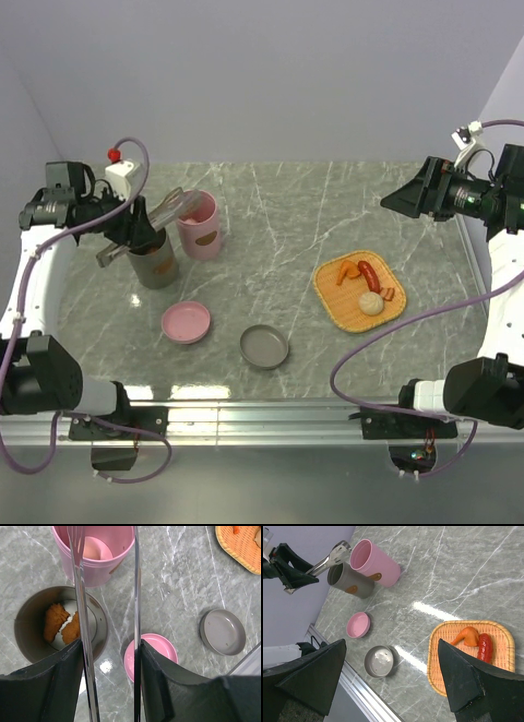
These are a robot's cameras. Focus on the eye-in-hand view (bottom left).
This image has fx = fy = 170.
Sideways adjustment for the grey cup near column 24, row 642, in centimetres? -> left 10.2 cm
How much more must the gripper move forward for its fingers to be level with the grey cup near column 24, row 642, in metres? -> 0.024 m
